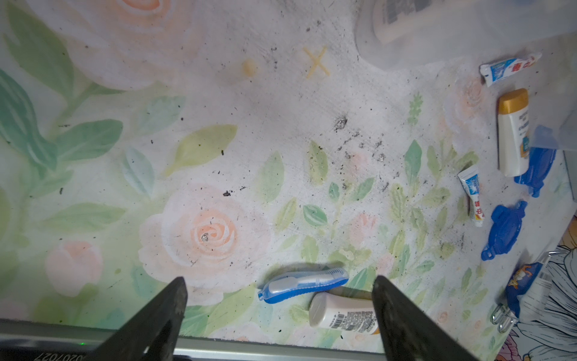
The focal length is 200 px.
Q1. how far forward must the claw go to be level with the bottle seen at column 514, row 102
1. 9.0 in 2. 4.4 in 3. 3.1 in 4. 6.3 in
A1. 1

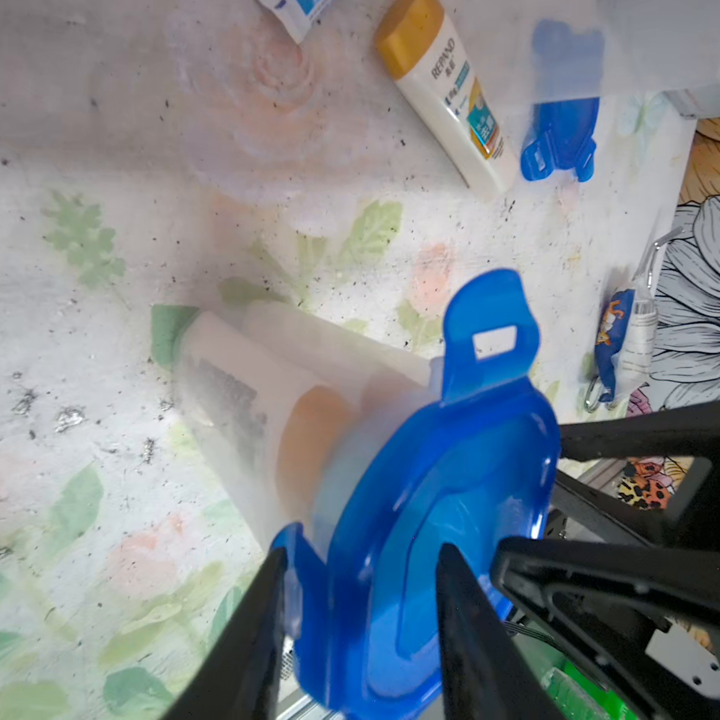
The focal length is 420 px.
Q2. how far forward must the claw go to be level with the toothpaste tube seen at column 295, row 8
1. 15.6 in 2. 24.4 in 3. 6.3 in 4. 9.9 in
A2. 3

